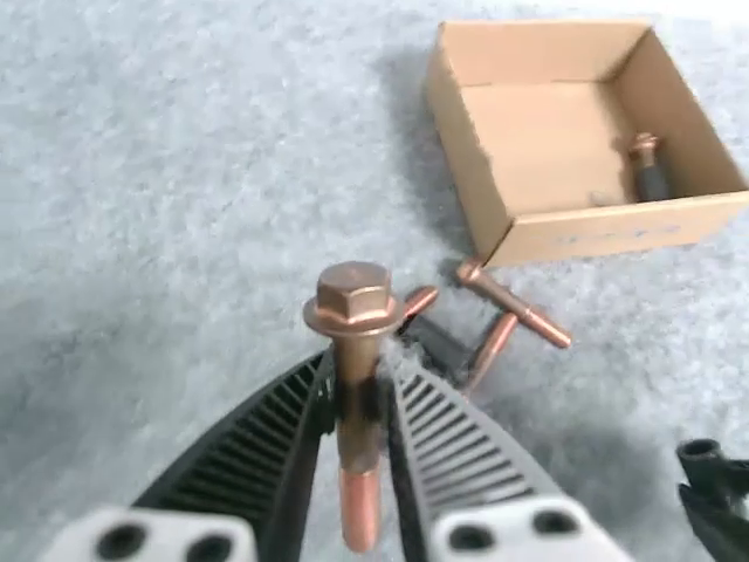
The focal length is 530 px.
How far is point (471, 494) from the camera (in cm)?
8.3
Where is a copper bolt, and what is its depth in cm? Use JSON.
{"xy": [472, 275], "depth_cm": 29.4}
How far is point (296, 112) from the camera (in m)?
0.35
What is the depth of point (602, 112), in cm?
38.6
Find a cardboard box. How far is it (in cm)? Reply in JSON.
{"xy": [540, 104], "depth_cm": 38.2}
